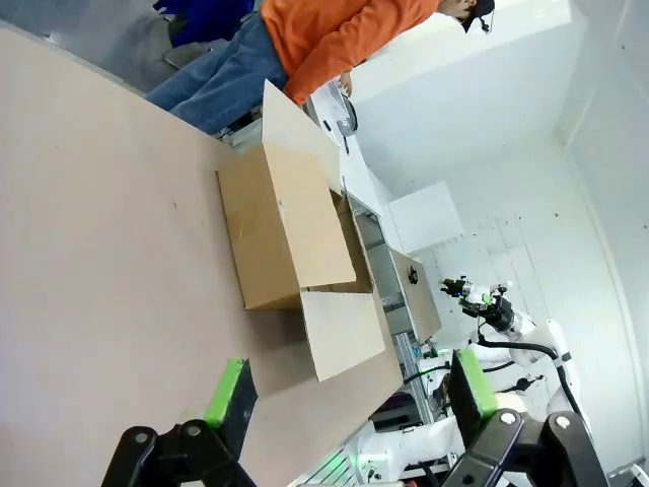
How far away from the viewer does the table near (92,255) sit?
[A] 0.20 meters
[B] 0.12 meters
[C] 0.53 meters
[D] 0.33 meters
[D] 0.33 meters
Determine whether the point at (447,78) is located at a distance greater than 5 meters from the camera.
[A] Yes
[B] No
[B] No
Does the point at (498,124) lie beyond 5 meters of the camera?
[A] Yes
[B] No
[B] No
Which sits closer to the camera, the point at (142,296) or the point at (627,351), in this frame?
[A] the point at (627,351)
[B] the point at (142,296)
[B] the point at (142,296)
Give the depth of the point at (292,364) relative to the camera.
[A] 0.43 meters
[B] 0.61 meters
[B] 0.61 meters
dist the point at (627,351) to the table near (92,255)?
[A] 21.91 meters
[B] 12.40 meters
[C] 3.97 meters
[D] 7.02 meters
[C] 3.97 meters
The point at (476,142) — depth?
[A] 0.89 meters
[B] 0.48 meters
[C] 3.05 meters
[D] 1.64 meters
[C] 3.05 meters
Depth estimate for the point at (428,49), please.
[A] 3.54 meters
[B] 1.98 meters
[B] 1.98 meters
